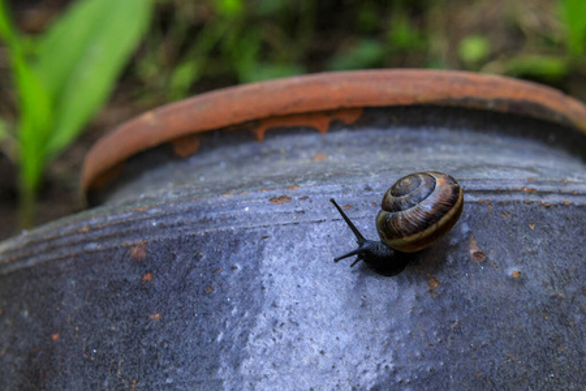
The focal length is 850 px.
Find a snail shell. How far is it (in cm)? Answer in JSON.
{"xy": [419, 210], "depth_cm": 19.6}
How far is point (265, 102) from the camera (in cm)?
24.8
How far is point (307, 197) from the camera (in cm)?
21.0
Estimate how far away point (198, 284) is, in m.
0.204
